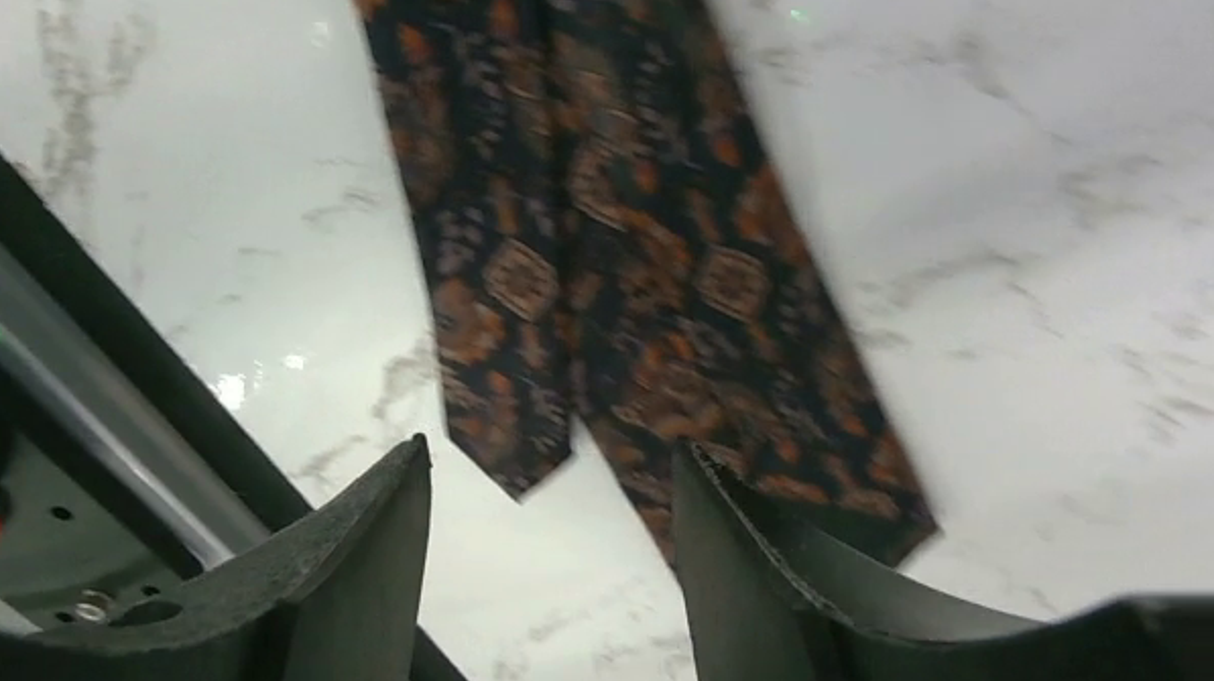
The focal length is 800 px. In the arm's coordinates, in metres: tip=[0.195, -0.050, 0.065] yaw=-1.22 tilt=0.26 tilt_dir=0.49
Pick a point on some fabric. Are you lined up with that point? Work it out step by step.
Fabric: at (625, 279)
Spot straight below the gripper: (557, 329)
Offset right in the picture ≈ 0.016 m
Offset up in the picture ≈ 0.011 m
Picture right, in the arm's axes = (cos(yaw), sin(yaw)) = (cos(-1.22), sin(-1.22)) = (0.344, -0.939)
Picture up, in the arm's axes = (-sin(yaw), cos(yaw)) = (0.939, 0.344)
Move = offset right * picture right + offset up * picture up = 0.016 * (0.344, -0.939) + 0.011 * (0.939, 0.344) = (0.016, -0.011) m
New position = tip + move = (0.195, -0.050) + (0.016, -0.011) = (0.211, -0.061) m
Distance to move = sqrt(0.016^2 + (-0.011)^2) = 0.019 m
Lined up (within 0.02 m)? 0.019 < 0.02, so yes
